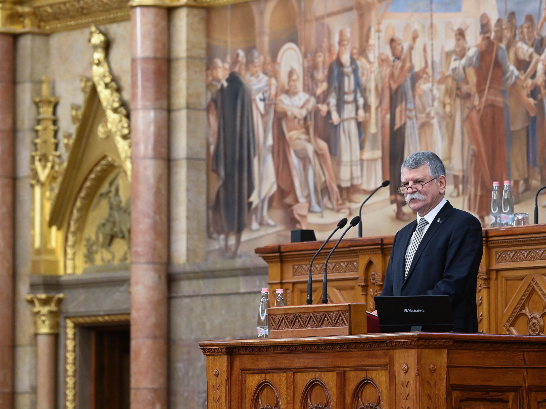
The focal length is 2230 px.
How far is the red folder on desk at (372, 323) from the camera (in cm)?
1147.2
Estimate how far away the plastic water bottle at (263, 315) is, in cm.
1423.2
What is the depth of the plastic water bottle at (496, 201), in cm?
1743.9
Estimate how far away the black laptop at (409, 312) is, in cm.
1071.9
